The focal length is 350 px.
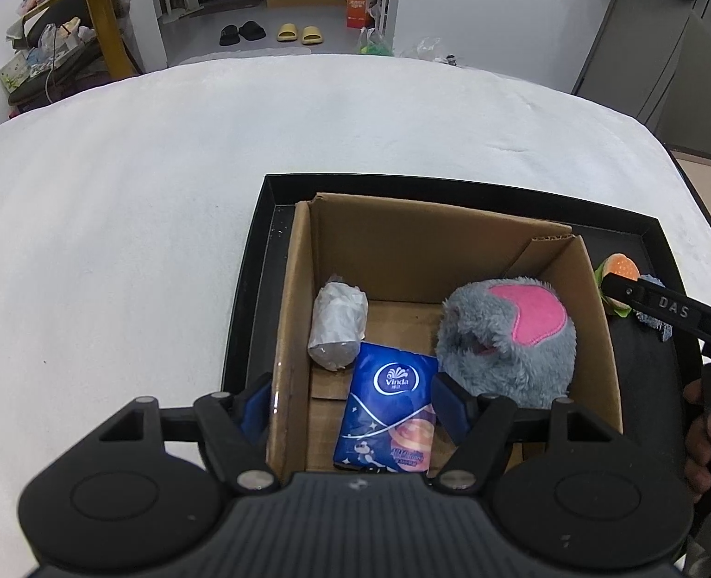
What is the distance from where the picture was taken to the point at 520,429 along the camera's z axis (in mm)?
89

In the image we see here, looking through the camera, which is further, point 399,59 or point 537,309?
point 399,59

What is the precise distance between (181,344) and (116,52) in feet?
3.55

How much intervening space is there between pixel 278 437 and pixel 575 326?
0.16m

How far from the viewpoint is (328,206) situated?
0.17 meters

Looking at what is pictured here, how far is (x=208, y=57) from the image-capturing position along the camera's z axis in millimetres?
1350

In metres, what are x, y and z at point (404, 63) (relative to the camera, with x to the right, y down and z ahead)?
(0.078, -0.362, 0.468)

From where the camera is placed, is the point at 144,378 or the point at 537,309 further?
the point at 144,378

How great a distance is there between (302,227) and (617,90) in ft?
5.26

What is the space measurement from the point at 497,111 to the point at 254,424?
1.609 ft

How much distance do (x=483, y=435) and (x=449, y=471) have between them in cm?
1.8

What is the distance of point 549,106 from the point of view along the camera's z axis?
443 millimetres

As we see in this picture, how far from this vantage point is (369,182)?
10.94 inches

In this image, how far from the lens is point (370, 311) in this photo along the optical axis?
0.23 metres

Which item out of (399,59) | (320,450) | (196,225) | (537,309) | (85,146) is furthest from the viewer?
(399,59)

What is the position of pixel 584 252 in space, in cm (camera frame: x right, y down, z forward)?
(12.5, -2.1, 15.9)

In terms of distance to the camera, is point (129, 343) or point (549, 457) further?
point (129, 343)

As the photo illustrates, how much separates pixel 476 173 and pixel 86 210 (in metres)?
0.44

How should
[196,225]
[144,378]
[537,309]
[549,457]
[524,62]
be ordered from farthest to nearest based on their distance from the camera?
[524,62] → [196,225] → [144,378] → [537,309] → [549,457]

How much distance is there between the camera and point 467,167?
346 mm

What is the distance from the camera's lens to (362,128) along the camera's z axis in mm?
370

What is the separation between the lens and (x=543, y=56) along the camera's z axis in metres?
1.15

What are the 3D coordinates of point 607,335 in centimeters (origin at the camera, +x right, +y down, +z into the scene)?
(12.5, 2.2, 13.7)
